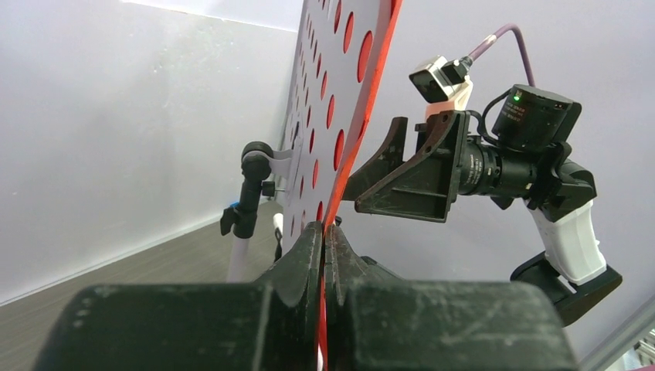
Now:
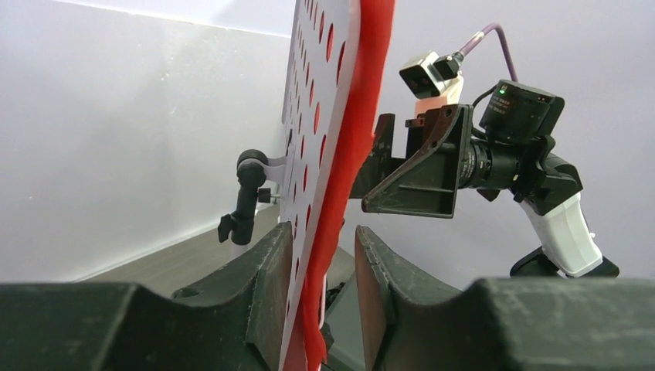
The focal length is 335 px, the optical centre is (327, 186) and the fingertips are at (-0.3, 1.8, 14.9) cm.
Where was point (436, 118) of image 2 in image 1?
[434, 123]
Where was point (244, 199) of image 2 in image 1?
[248, 191]
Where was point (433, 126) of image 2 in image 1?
[431, 131]
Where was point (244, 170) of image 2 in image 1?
[249, 162]
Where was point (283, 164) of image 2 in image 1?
[288, 157]
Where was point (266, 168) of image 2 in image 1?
[271, 161]
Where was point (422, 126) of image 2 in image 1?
[425, 131]
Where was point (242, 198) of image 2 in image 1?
[246, 190]
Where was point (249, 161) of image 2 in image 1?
[255, 154]
